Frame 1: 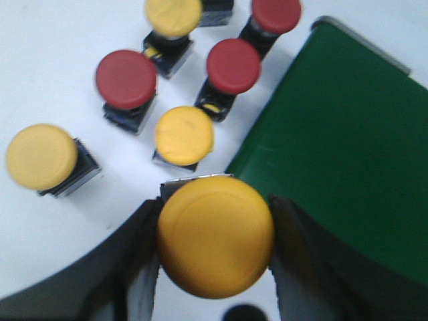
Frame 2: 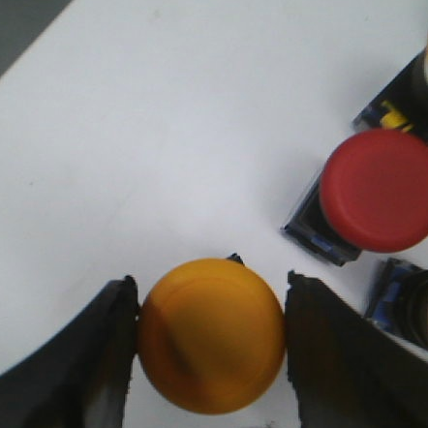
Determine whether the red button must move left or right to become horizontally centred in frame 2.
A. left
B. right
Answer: A.
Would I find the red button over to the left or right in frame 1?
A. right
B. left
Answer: B.
